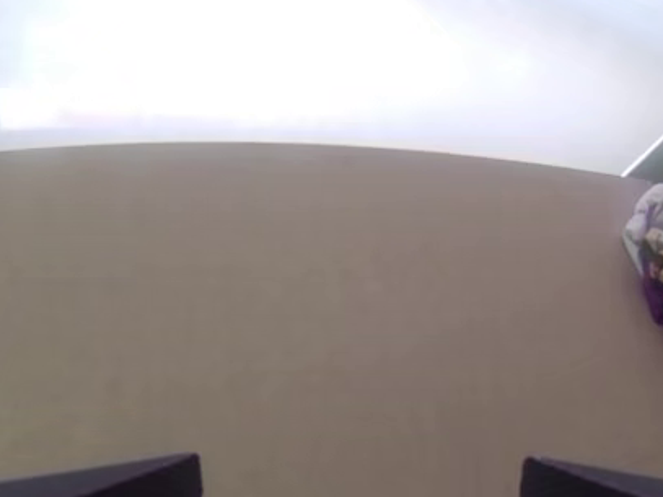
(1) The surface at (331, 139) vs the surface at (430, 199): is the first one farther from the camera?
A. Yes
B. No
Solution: A. Yes
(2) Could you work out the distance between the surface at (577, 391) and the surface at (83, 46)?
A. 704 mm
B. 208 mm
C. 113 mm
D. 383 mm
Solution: A. 704 mm
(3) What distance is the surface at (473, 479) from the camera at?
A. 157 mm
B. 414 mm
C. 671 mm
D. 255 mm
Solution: B. 414 mm
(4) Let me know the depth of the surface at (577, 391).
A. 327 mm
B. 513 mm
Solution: B. 513 mm
